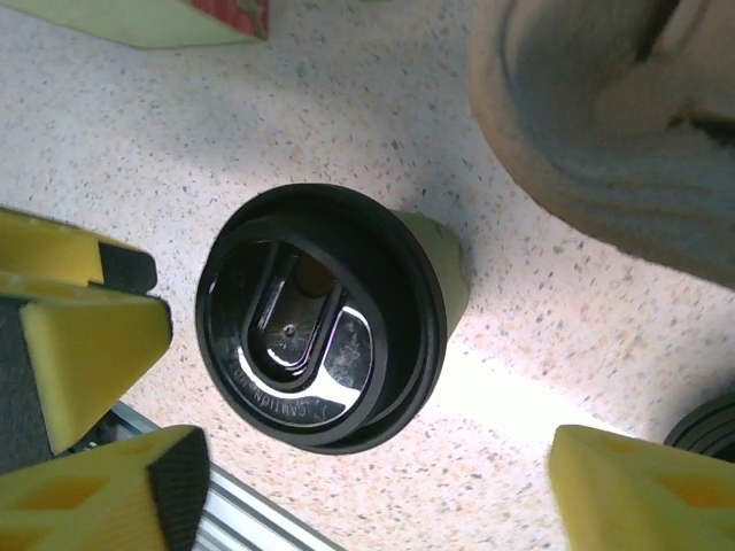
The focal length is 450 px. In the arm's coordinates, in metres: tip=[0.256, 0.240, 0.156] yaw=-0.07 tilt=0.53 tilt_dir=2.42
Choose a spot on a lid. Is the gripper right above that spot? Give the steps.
Lid: at (316, 333)
Going straight down, the gripper lands at: (433, 382)
Offset right in the picture ≈ -0.032 m
Offset up in the picture ≈ 0.014 m
Picture right, in the arm's axes = (cos(yaw), sin(yaw)) = (cos(-0.07), sin(-0.07)) = (0.998, -0.070)
Picture up, in the arm's axes = (-sin(yaw), cos(yaw)) = (0.070, 0.998)
Move = offset right · picture right + offset up · picture up = -0.032 · (0.998, -0.070) + 0.014 · (0.070, 0.998) = (-0.031, 0.016) m
New position = tip + move = (0.256, 0.240) + (-0.031, 0.016) = (0.225, 0.256) m
Length of the move = √((-0.031)² + 0.016²) = 0.035 m
Lined up (within 0.02 m)? 0.035 ≥ 0.02, so no
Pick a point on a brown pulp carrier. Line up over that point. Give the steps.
Brown pulp carrier: at (620, 126)
Going straight down, the gripper lands at: (433, 382)
Offset right in the picture ≈ 0.044 m
Offset up in the picture ≈ 0.069 m
Picture right, in the arm's axes = (cos(yaw), sin(yaw)) = (cos(-0.07), sin(-0.07)) = (0.998, -0.070)
Picture up, in the arm's axes = (-sin(yaw), cos(yaw)) = (0.070, 0.998)
Move = offset right · picture right + offset up · picture up = 0.044 · (0.998, -0.070) + 0.069 · (0.070, 0.998) = (0.049, 0.066) m
New position = tip + move = (0.256, 0.240) + (0.049, 0.066) = (0.305, 0.306) m
Length of the move = √(0.049² + 0.066²) = 0.082 m
Lined up already (within 0.02 m)? 0.082 ≥ 0.02, so no
